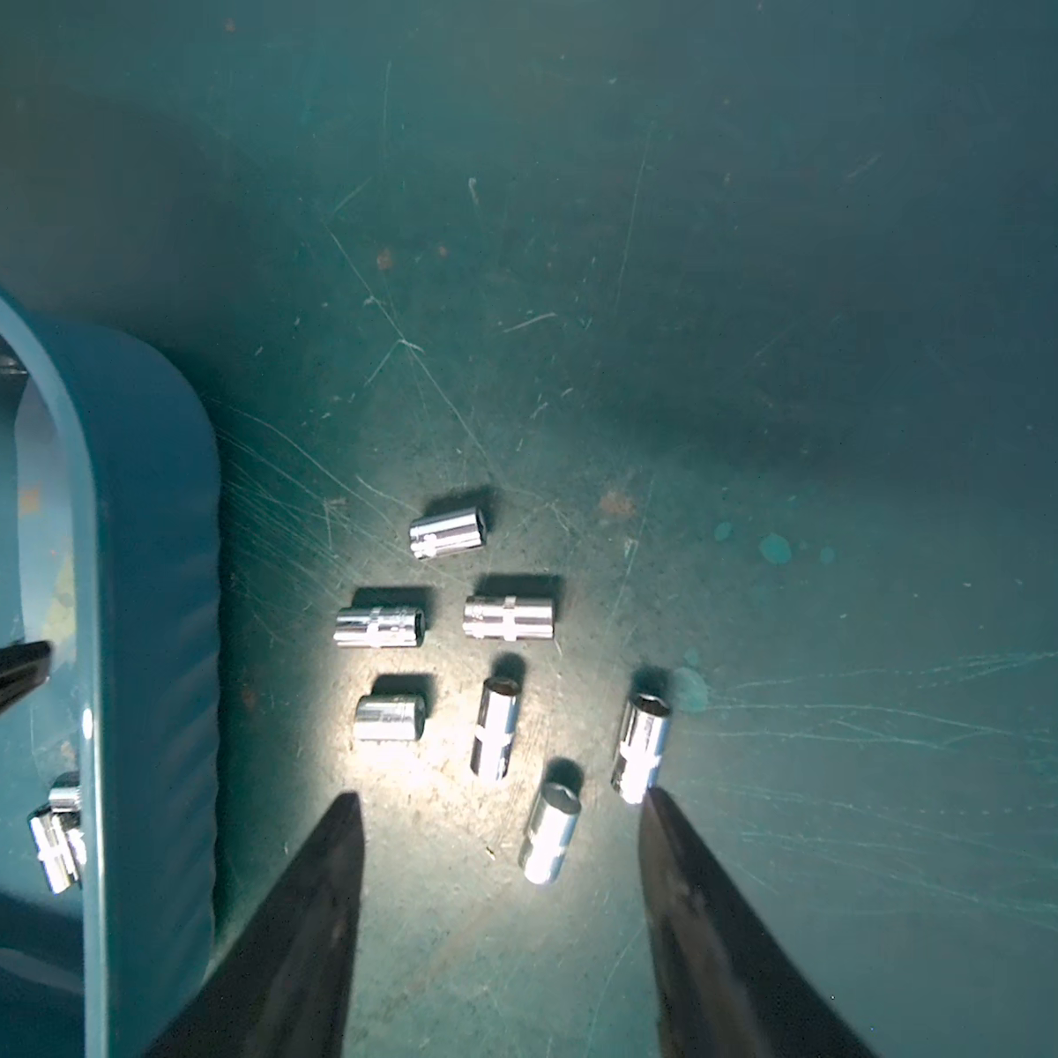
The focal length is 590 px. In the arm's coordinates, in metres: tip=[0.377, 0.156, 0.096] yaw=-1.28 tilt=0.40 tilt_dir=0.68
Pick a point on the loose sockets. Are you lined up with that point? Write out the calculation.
Loose sockets: at (510, 619)
Spot straight below the gripper: (535, 661)
Error right in the image ≈ -0.007 m
Error up in the image ≈ 0.015 m
Image right, in the arm's axes = (cos(yaw), sin(yaw)) = (cos(-1.28), sin(-1.28)) = (0.287, -0.958)
Image up, in the arm's axes = (-sin(yaw), cos(yaw)) = (0.958, 0.287)
Move = error right * image right + error up * image up = -0.007 * (0.287, -0.958) + 0.015 * (0.958, 0.287) = (0.012, 0.011) m
Goal = tip + move = (0.377, 0.156) + (0.012, 0.011) = (0.389, 0.167) m
Distance to move = sqrt(0.012^2 + 0.011^2) = 0.016 m
Lined up (within 0.02 m)? 0.016 < 0.02, so yes
